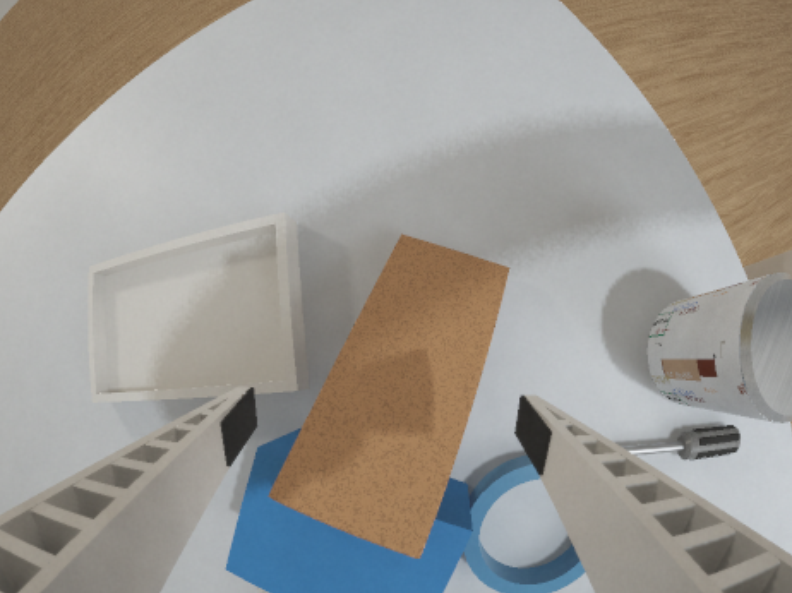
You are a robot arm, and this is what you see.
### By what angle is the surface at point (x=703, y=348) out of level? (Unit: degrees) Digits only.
90

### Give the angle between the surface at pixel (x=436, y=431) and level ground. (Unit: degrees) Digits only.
31

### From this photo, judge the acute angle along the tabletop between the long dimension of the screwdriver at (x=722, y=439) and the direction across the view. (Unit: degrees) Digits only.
0

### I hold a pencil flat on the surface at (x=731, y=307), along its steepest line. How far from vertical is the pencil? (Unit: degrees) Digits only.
0

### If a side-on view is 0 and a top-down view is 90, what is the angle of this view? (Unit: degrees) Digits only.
78

